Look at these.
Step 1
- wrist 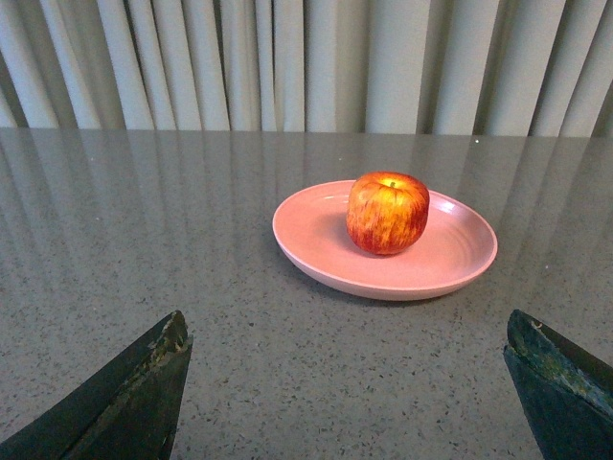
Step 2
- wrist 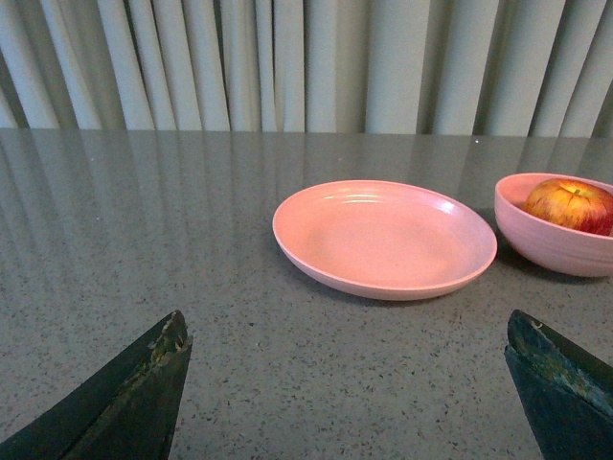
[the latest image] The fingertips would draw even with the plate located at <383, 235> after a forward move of 240mm.
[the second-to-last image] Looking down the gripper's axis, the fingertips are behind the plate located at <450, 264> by 191mm.
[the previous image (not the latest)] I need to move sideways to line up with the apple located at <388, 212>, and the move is 55mm right.
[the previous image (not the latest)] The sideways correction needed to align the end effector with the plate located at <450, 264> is 114mm right.
